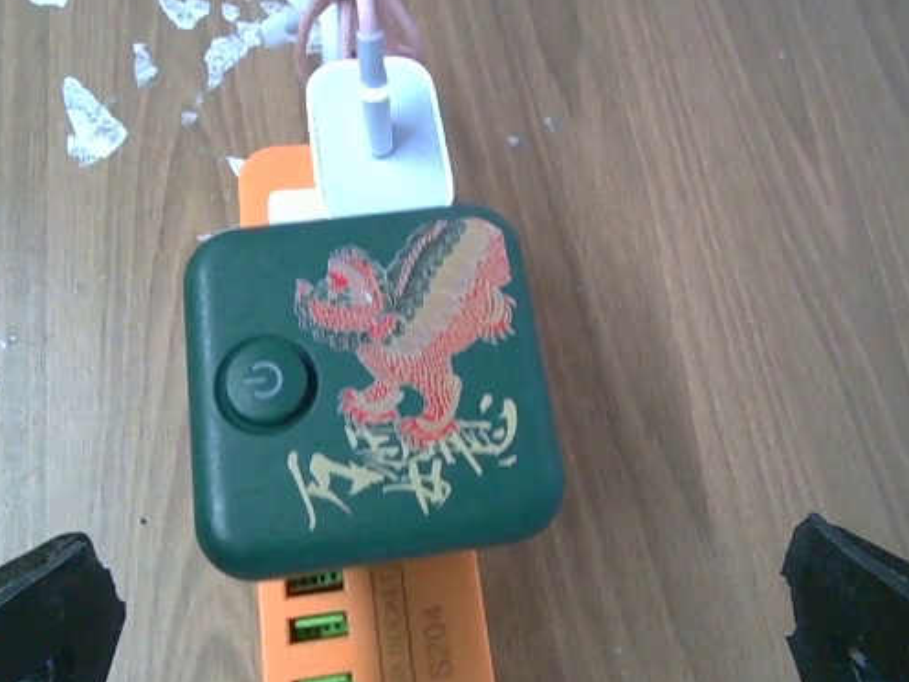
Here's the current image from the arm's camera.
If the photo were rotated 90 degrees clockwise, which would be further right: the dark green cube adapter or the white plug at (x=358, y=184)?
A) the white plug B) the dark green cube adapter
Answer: A
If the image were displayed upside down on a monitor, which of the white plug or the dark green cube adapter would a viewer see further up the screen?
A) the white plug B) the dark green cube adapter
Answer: B
